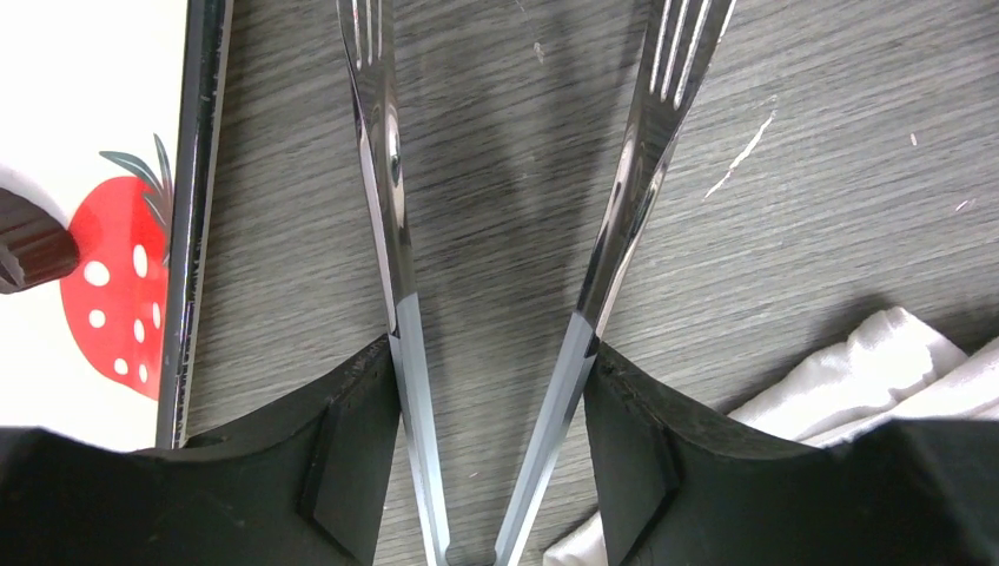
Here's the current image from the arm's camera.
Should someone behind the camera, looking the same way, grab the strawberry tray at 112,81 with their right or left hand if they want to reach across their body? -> right
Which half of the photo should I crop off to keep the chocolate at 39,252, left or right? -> right
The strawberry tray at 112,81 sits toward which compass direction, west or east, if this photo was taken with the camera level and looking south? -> east
